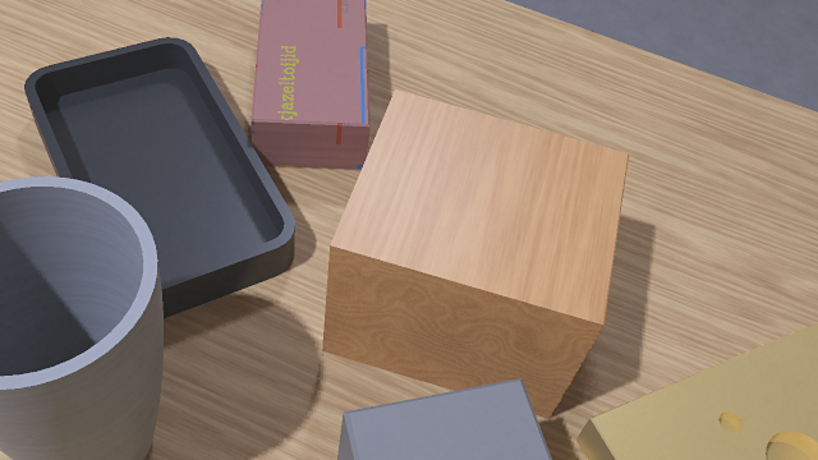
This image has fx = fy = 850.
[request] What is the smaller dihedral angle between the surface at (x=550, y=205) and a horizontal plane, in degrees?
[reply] Roughly 0°
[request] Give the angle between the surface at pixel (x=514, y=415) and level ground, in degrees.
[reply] Roughly 0°
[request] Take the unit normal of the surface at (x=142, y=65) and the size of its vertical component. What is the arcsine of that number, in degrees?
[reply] Roughly 0°
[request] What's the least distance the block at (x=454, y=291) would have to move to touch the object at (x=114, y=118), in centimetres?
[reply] Roughly 2.2 centimetres
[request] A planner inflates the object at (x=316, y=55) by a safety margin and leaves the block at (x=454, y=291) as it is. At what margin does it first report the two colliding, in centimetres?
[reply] Roughly 1.8 centimetres
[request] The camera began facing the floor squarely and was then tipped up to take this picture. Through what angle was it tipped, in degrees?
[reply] Roughly 38°
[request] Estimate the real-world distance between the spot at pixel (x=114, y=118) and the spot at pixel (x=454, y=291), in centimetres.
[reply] Roughly 17.1 centimetres
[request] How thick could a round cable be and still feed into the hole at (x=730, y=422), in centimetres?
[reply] Roughly 0.7 centimetres
